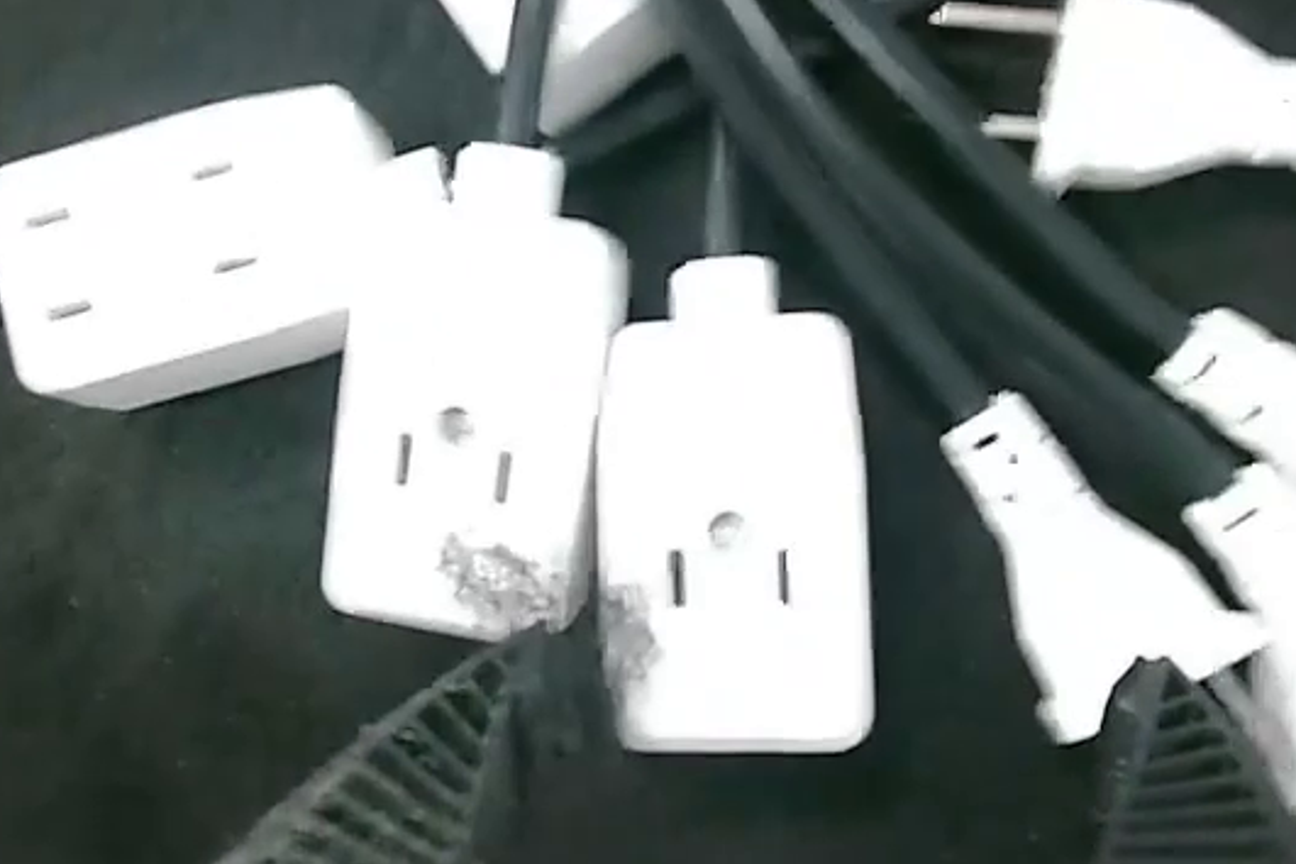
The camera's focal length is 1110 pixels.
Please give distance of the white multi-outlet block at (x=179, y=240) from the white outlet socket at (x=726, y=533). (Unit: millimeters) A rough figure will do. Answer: 74 millimetres
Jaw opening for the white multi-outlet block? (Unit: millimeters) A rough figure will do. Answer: 32 millimetres
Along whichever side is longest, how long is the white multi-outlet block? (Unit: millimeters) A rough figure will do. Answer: 47 millimetres
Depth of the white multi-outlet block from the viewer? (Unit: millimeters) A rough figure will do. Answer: 132 millimetres
